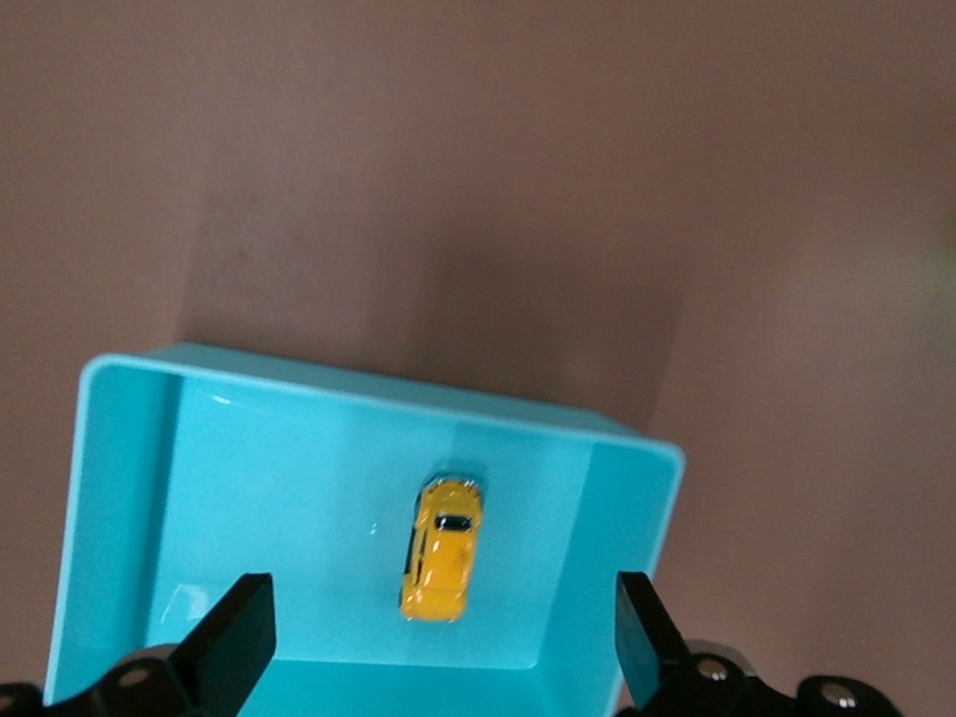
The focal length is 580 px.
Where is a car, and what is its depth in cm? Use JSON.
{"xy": [444, 548], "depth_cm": 38.8}
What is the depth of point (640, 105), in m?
0.398
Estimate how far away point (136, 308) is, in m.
0.354
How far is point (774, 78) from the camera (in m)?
0.415
